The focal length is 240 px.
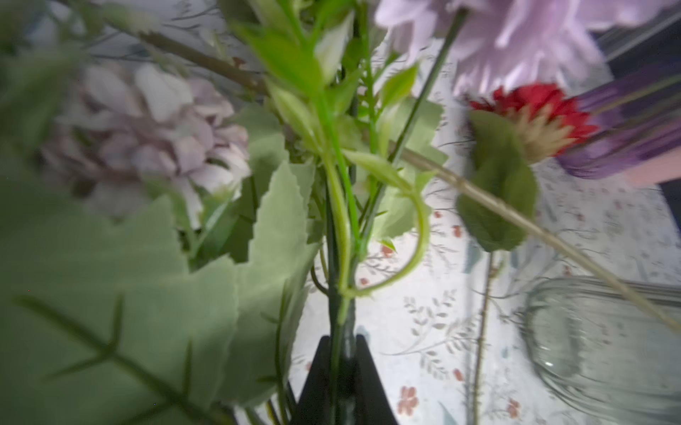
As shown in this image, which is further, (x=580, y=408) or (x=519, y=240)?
(x=580, y=408)

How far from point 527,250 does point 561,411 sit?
13.4 centimetres

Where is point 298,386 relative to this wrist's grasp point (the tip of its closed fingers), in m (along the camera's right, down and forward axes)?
(-0.023, 0.041, 0.040)

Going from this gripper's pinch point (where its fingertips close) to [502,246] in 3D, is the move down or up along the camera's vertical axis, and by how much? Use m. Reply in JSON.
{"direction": "up", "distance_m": 0.026}

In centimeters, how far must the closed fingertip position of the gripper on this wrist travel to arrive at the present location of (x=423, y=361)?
10.7

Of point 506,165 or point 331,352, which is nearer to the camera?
point 331,352

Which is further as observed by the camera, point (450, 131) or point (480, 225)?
point (450, 131)

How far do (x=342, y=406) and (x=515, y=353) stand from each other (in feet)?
0.676

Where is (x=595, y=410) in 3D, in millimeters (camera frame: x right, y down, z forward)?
(244, 177, 227)

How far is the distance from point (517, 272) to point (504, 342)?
66 millimetres

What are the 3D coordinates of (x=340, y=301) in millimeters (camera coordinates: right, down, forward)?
(0, 29, 83)

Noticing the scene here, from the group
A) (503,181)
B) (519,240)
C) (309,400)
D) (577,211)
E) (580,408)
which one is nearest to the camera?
(309,400)

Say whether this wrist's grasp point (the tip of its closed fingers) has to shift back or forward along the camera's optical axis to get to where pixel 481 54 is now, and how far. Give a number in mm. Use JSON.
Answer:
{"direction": "back", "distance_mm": 32}

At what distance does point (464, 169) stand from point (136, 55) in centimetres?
26.5

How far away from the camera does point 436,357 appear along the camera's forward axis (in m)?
0.174

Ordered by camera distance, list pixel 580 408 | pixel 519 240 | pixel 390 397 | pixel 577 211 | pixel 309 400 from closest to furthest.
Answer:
pixel 309 400, pixel 390 397, pixel 519 240, pixel 580 408, pixel 577 211

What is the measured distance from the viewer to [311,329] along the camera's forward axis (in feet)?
0.471

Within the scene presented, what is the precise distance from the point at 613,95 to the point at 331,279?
39.4 cm

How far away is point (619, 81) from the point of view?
0.890ft

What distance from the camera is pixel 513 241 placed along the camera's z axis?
0.593 feet

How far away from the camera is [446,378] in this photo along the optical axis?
0.568 ft

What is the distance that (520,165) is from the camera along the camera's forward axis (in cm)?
18.3

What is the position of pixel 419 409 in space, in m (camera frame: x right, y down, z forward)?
(0.052, 0.123, 0.159)

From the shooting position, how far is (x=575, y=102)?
0.196 metres

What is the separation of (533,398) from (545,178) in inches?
9.07

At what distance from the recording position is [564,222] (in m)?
0.291

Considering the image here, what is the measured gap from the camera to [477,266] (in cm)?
21.3
